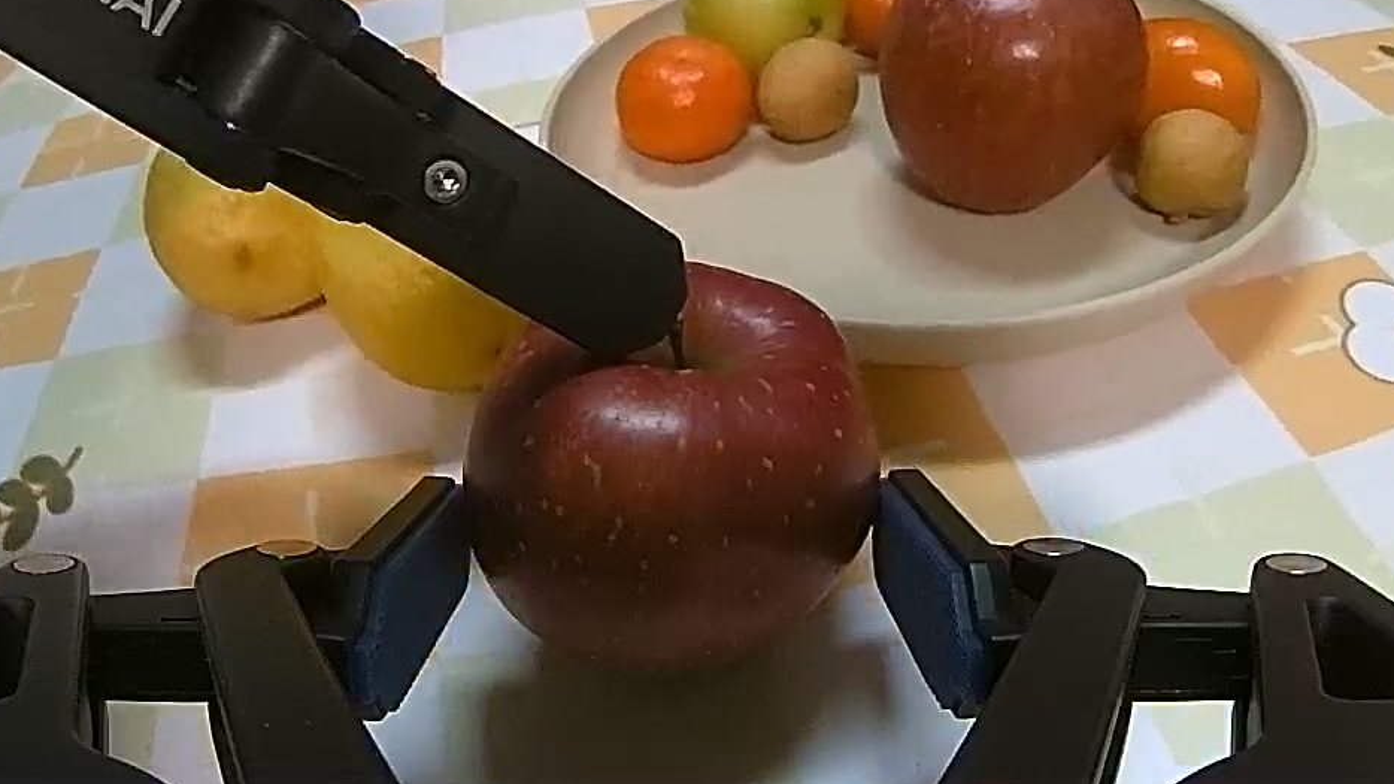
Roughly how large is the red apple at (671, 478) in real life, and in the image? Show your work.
Real span ≈ 5.3 cm
Edge pixels: (476, 560), (865, 398)
Apparent span = √((865 − 476)² + (560 − 398)²) = 421 px
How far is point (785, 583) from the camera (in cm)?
12.9
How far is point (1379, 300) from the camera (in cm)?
22.0
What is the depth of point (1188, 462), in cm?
19.4
